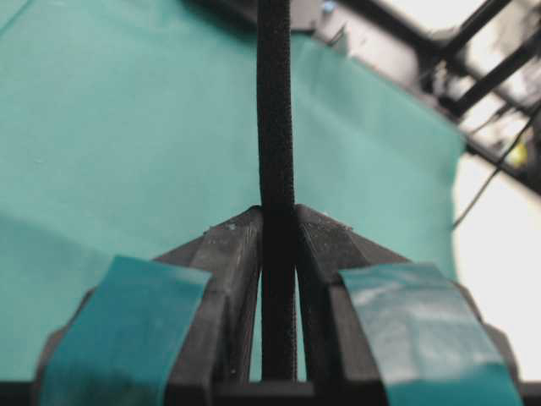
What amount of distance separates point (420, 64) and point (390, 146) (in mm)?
214

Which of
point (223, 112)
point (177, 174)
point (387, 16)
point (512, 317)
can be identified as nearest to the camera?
point (177, 174)

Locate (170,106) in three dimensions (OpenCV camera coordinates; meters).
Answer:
(-0.074, -0.076, 0.439)

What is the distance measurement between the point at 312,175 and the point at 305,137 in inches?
1.74

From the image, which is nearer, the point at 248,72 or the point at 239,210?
the point at 239,210

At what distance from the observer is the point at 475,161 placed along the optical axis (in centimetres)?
66.7

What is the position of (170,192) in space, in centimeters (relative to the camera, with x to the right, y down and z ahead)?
(-6.6, -0.5, 39.2)

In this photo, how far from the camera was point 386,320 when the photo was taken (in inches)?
2.88

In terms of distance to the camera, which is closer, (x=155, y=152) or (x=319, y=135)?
(x=155, y=152)

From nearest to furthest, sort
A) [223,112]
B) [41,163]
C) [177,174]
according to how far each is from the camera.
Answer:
[41,163] < [177,174] < [223,112]

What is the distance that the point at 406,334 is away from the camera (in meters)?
0.070

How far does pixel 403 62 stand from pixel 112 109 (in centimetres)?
44.0

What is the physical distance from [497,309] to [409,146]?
19.2 centimetres

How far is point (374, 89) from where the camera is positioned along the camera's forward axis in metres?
0.614

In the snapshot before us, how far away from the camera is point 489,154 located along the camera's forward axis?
0.672m

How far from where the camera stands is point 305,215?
136 millimetres

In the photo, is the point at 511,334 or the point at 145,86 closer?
the point at 145,86

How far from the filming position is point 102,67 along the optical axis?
42.4 centimetres

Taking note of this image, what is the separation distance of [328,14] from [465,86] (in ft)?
0.789

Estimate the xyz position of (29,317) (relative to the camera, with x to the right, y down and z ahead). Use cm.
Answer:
(-12.8, 6.5, 29.5)

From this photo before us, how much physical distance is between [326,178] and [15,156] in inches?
10.38

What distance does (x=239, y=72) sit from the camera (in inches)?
20.08

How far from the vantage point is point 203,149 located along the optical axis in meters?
0.433
